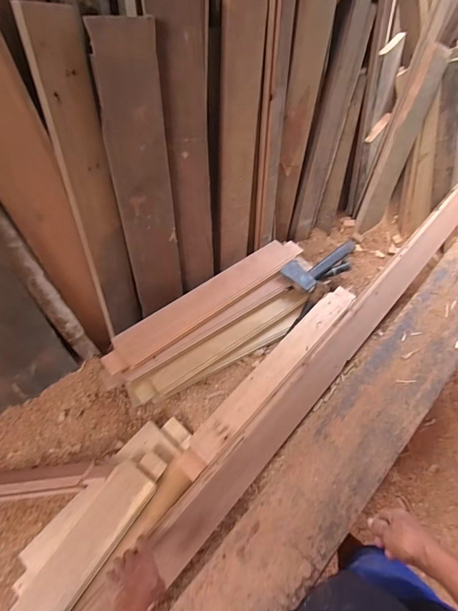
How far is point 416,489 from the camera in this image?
1.22 meters

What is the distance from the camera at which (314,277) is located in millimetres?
1071

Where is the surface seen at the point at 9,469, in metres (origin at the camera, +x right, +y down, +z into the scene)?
(-0.562, 0.419, 0.853)

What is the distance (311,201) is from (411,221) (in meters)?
0.56

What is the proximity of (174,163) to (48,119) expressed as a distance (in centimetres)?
28.4

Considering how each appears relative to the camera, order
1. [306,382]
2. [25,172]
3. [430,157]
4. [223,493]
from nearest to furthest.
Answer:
[25,172] → [223,493] → [306,382] → [430,157]

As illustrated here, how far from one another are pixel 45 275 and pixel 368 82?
116.3cm

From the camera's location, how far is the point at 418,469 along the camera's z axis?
124.6cm

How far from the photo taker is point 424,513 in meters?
1.18

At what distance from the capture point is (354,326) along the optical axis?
1.01 metres

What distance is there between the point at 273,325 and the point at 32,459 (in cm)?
75.4

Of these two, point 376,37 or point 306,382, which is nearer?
point 306,382

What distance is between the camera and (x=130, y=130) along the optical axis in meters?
0.70

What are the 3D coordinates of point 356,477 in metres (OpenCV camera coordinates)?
(0.279, 0.376, 0.729)

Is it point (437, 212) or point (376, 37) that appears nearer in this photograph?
point (376, 37)

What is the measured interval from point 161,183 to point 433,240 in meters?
0.97

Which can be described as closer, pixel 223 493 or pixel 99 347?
pixel 223 493

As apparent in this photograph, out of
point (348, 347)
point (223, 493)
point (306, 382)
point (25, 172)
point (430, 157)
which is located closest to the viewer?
point (25, 172)

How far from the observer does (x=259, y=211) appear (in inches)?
43.39

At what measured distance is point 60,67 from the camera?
0.60 metres

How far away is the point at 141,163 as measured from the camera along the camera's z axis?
745 millimetres

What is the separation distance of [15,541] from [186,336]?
643mm

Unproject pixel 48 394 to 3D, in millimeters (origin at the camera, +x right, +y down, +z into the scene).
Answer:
(-493, 243, 910)
